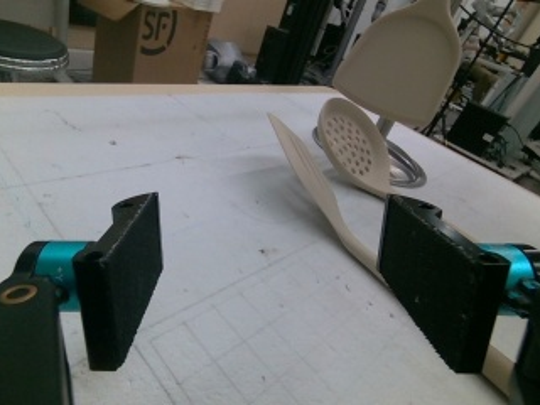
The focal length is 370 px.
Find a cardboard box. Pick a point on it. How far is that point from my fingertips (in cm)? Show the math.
Where the fingertips would meet: at (267, 226), depth: about 11.4 cm
Cardboard box: at (151, 37), depth: about 164.8 cm
Forward = object depth - fingertip depth = 164.8 - 11.4 = 153.4 cm
Right of the fingertips: about -39.5 cm
Down from the fingertips: about -75.1 cm
Distance = sqrt(forward^2 + right^2 + down^2) = sqrt(153.4^2 + (-39.5)^2 + (-75.1)^2) = 175.3 cm
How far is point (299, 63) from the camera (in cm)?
143.9
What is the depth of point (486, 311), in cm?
6.8
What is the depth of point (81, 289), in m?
0.068
